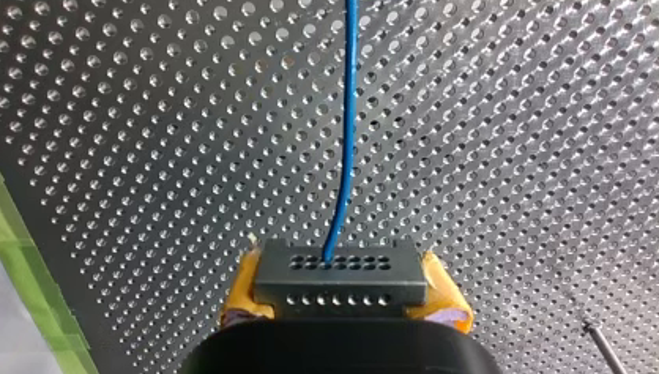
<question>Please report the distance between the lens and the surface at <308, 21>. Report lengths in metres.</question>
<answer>0.343 metres</answer>
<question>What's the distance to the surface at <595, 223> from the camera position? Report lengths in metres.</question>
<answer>0.446 metres</answer>
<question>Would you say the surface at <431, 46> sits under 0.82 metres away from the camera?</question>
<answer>yes</answer>
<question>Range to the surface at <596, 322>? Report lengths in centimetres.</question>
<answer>52.0 centimetres</answer>
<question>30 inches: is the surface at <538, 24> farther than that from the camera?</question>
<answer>no</answer>
